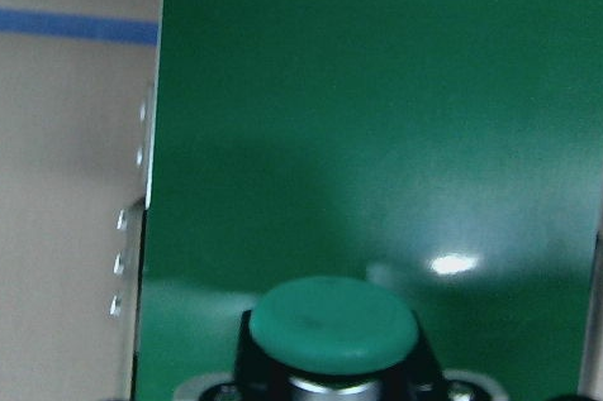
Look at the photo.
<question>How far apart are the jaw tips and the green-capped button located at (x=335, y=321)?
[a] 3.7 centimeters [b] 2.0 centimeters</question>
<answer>b</answer>
